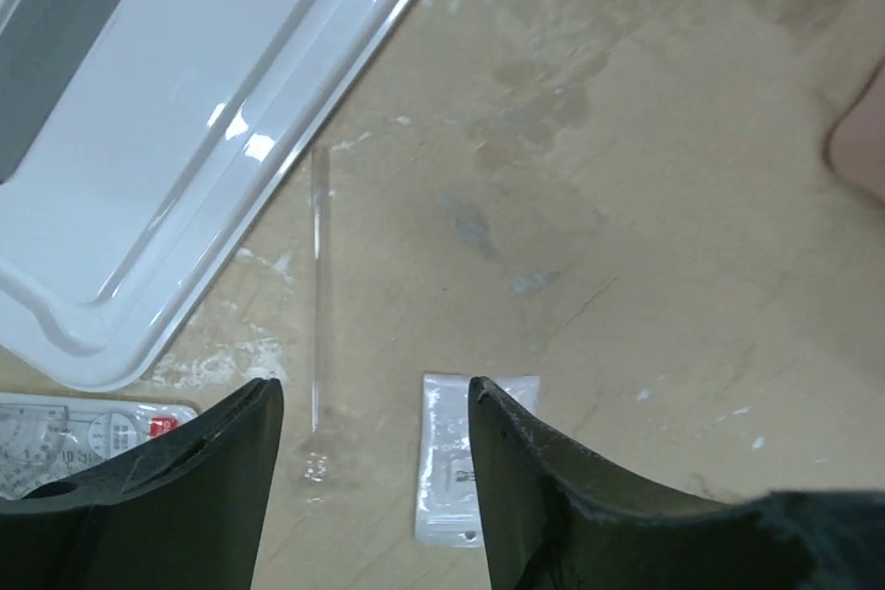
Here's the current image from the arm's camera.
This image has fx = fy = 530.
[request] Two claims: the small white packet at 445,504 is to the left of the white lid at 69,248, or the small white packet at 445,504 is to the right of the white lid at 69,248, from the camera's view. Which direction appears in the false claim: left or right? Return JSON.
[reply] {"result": "left"}
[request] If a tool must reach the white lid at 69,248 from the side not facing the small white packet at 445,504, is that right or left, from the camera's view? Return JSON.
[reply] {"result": "left"}
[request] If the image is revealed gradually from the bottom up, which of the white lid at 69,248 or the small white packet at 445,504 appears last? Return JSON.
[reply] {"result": "the white lid"}
